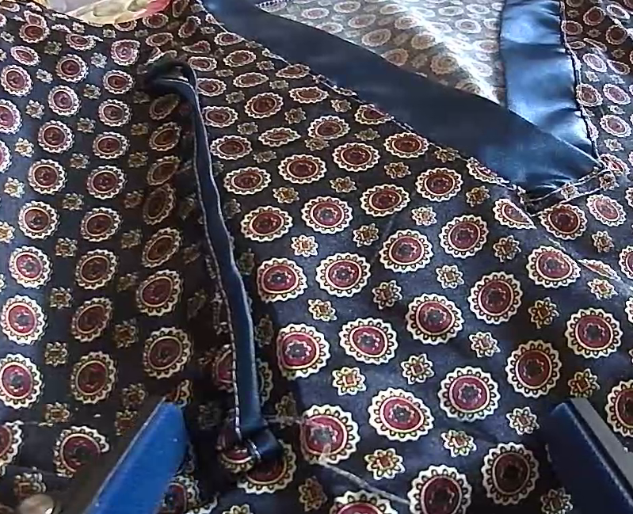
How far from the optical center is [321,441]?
0.11 m

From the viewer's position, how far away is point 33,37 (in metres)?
0.18

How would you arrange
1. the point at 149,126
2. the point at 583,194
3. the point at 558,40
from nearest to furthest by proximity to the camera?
the point at 583,194 → the point at 149,126 → the point at 558,40

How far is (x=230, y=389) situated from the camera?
4.66 inches

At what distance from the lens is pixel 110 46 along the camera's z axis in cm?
22.2

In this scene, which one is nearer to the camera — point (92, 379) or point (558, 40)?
point (92, 379)

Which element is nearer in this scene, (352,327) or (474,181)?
(352,327)

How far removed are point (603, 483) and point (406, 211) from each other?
104 millimetres

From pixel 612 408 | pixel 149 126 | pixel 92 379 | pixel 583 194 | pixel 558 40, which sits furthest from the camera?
pixel 558 40

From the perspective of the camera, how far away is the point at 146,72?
21.8 centimetres

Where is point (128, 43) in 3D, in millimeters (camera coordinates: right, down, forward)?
(-104, -116, 234)

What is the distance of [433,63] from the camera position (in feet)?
0.69

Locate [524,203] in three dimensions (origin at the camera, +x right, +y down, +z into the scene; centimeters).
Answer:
(7.2, -1.9, 15.8)

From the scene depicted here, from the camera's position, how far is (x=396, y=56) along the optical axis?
22.4cm

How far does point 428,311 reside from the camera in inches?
5.22

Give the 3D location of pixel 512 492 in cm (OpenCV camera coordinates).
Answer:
(4.5, 5.6, 9.9)

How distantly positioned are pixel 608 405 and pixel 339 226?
97 millimetres

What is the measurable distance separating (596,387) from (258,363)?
0.09 m

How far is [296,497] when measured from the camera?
3.99 inches

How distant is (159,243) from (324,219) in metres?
0.06

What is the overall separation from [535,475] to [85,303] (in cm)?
13.9

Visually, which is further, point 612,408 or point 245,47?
point 245,47

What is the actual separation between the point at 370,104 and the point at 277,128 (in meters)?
0.04
